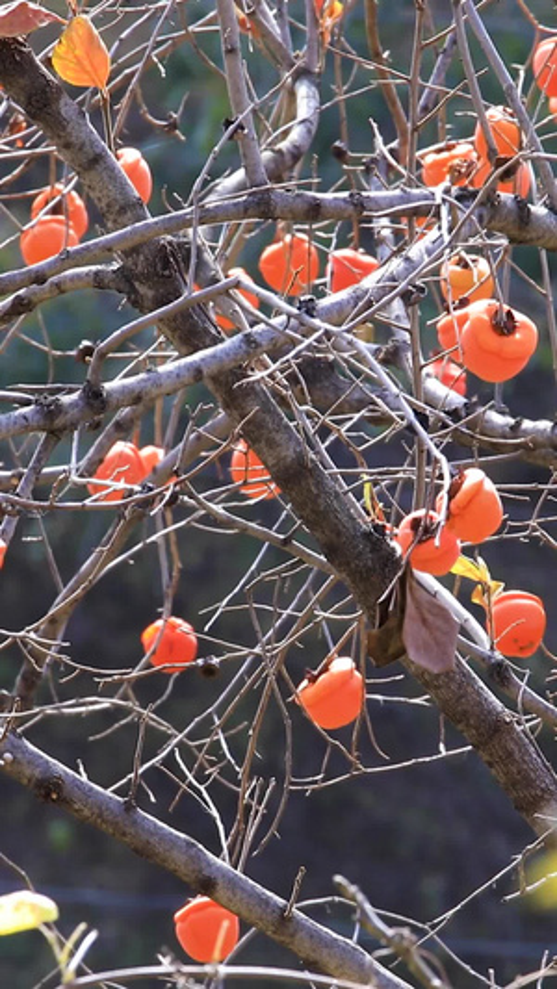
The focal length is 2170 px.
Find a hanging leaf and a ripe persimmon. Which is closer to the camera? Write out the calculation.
Hanging leaf: at (429, 629), depth: about 150.8 cm
Ripe persimmon: at (496, 340), depth: about 180.4 cm
Compare the depths: 150.8 < 180.4
Answer: hanging leaf
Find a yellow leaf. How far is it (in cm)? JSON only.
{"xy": [82, 54], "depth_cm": 175.3}
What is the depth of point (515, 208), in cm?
180.2
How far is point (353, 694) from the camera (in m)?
1.887
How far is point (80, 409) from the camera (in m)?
1.610
